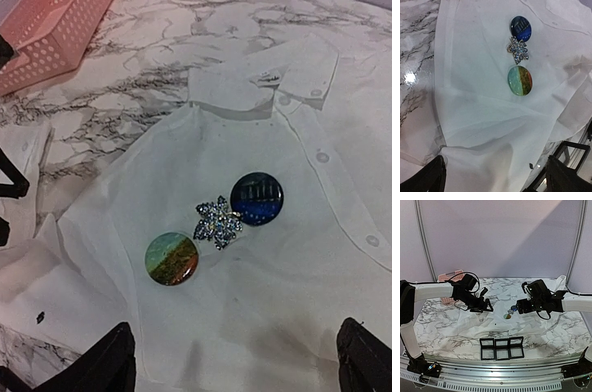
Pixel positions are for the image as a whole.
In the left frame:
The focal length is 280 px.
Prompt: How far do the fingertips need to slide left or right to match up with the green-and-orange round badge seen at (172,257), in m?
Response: 0.049m to the left

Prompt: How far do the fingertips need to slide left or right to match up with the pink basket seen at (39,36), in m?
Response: 0.246m to the left

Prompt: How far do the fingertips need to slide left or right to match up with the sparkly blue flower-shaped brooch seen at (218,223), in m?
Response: 0.012m to the left

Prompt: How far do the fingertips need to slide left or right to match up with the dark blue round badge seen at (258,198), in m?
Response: 0.021m to the right

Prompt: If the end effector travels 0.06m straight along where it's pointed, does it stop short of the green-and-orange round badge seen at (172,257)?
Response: yep

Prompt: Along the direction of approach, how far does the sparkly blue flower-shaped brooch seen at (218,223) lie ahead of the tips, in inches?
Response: roughly 5.2in

